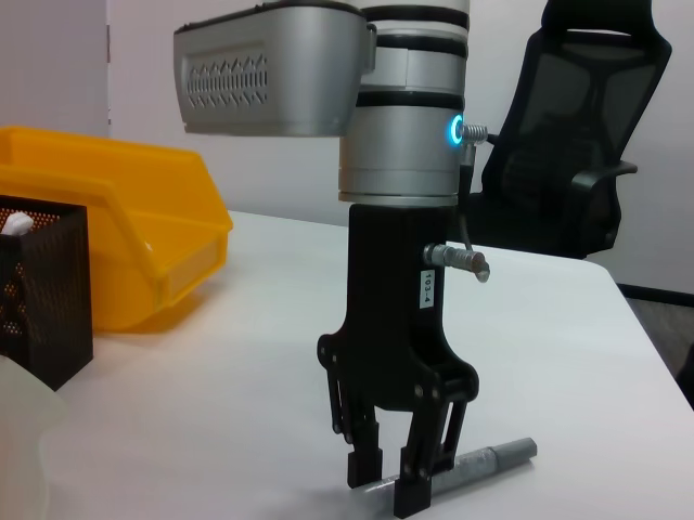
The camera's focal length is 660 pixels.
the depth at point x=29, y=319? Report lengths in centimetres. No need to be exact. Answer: 38cm
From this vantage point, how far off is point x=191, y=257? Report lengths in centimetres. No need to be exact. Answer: 51cm
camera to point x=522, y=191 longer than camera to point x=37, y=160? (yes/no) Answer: Yes
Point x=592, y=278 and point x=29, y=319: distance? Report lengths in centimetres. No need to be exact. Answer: 56cm
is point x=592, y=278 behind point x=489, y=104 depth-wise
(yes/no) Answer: No
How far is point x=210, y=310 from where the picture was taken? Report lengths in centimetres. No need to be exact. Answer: 55cm
